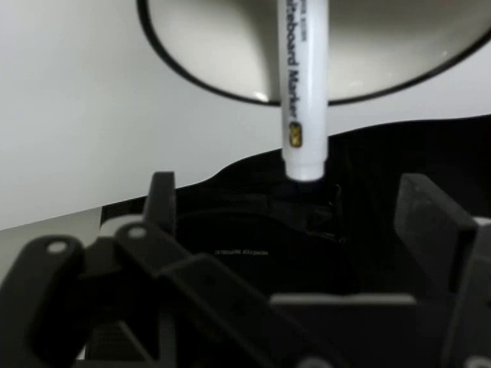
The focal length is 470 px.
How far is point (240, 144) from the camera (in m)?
0.41
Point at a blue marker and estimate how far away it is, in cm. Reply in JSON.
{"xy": [305, 52], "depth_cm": 13.8}
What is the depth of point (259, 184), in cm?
62.0
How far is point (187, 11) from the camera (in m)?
0.14
